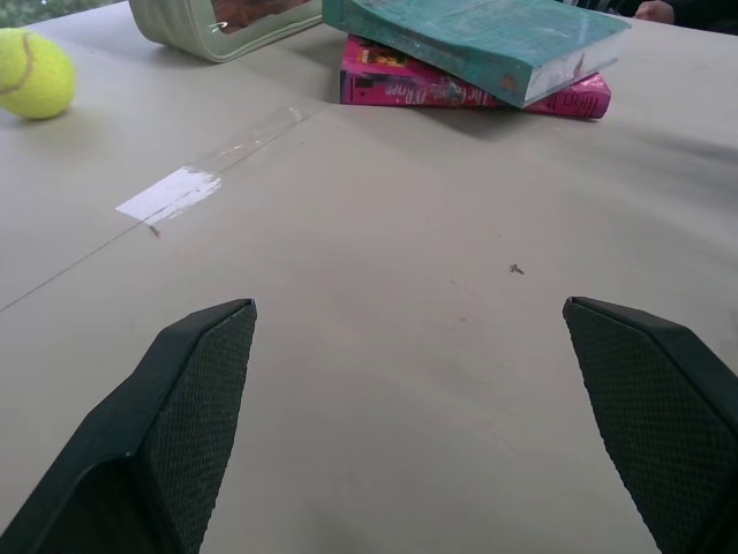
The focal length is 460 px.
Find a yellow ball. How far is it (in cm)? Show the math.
Pixel: (37, 72)
Endpoints: (37, 34), (37, 118)
Span in the image = 118 - 34 = 84 px
Physical span: about 5.9 cm
Depth = focal length * physical span / span in the image = 460 * 5.9 / 84 = 32.3 cm
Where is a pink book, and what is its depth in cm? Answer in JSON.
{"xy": [381, 75], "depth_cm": 37.3}
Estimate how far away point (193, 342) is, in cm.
7.3
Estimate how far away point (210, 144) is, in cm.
33.1
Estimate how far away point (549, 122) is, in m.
0.377
